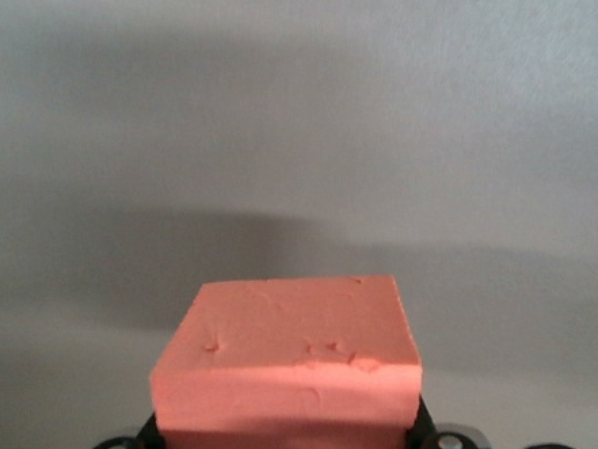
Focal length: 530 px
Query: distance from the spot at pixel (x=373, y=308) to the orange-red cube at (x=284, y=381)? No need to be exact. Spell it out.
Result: Four centimetres.
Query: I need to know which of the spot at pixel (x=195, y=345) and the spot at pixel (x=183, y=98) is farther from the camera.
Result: The spot at pixel (x=183, y=98).
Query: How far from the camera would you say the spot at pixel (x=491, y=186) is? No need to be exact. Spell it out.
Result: Twenty-four centimetres.
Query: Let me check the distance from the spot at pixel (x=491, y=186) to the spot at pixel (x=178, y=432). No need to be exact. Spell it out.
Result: Seventeen centimetres.
